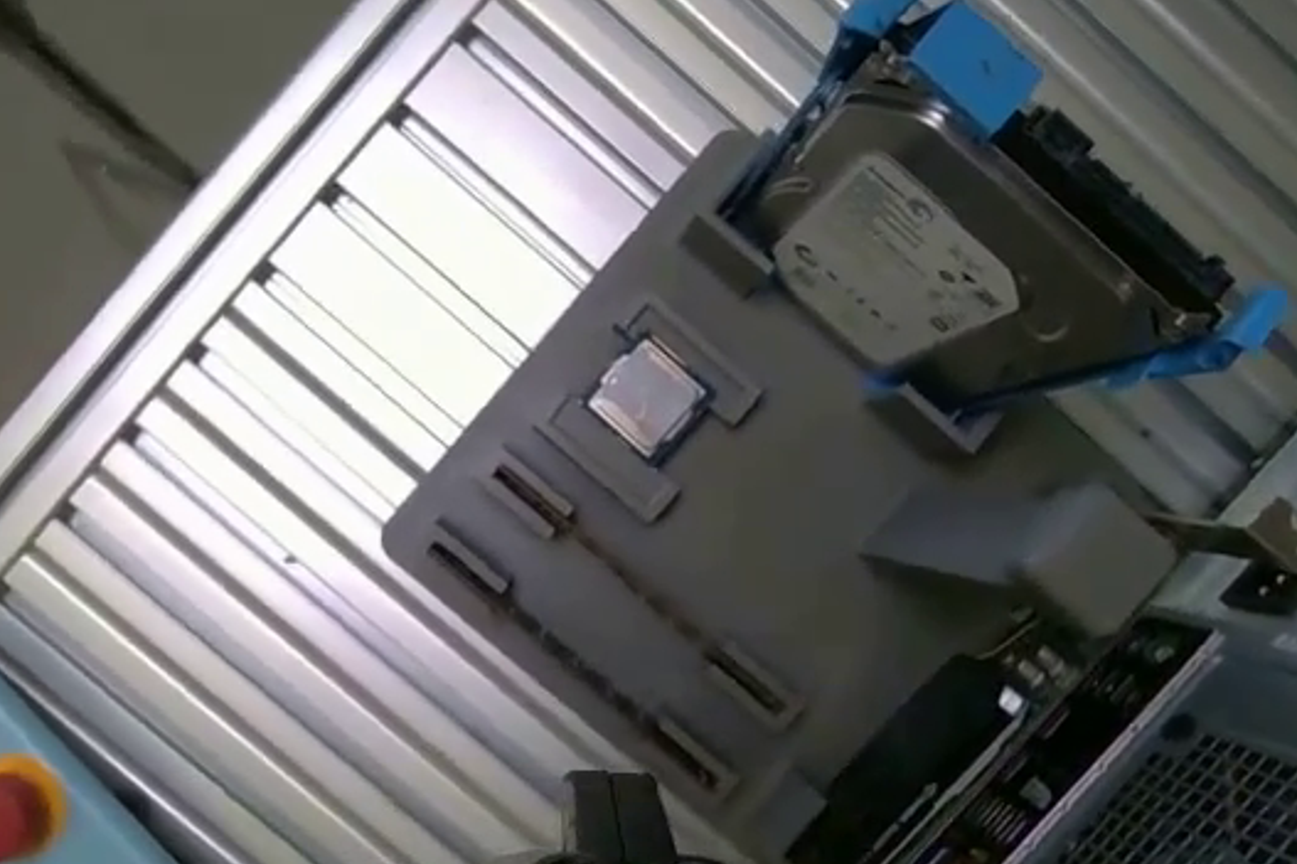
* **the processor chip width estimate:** 3.5 centimeters
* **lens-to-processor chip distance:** 35.3 centimeters
